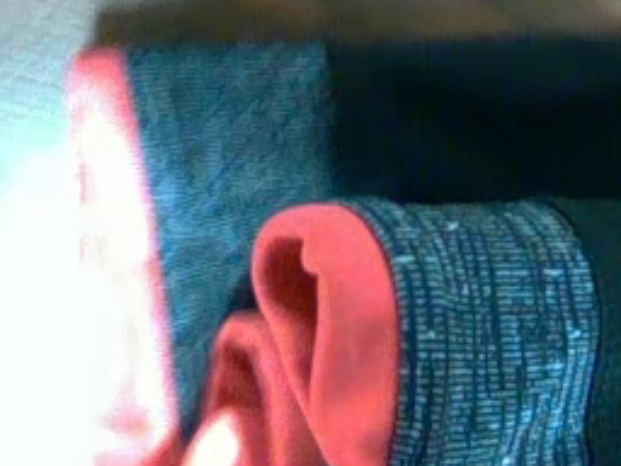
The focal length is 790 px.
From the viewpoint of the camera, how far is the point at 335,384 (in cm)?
9.6

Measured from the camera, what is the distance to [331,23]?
167 mm

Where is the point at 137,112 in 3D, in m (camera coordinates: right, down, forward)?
(-0.031, -0.022, 0.149)

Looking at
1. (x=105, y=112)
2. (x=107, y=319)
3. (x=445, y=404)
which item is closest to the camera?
(x=445, y=404)

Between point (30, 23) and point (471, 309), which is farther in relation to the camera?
point (30, 23)

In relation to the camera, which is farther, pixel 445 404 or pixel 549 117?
pixel 549 117

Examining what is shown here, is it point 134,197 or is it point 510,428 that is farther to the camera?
point 134,197

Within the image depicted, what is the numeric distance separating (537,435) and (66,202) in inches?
4.45

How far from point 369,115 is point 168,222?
45 mm

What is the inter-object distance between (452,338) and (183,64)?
0.08 m

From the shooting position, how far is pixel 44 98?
16.7 cm

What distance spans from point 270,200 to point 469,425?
7.2 centimetres

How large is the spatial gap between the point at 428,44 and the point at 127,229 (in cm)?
7.4

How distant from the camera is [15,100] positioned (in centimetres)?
16.7

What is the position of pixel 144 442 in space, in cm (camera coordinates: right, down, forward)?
(-3.6, 4.6, 17.6)

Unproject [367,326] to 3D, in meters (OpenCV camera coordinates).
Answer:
(0.007, 0.011, 0.096)

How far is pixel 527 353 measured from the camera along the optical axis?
0.10m

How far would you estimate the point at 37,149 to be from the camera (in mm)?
170

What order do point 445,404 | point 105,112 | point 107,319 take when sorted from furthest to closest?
point 107,319, point 105,112, point 445,404

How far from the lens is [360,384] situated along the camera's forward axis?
3.73 inches

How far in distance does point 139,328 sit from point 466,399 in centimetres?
8.6

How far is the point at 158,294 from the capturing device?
0.16 m

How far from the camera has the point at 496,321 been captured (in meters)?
0.10
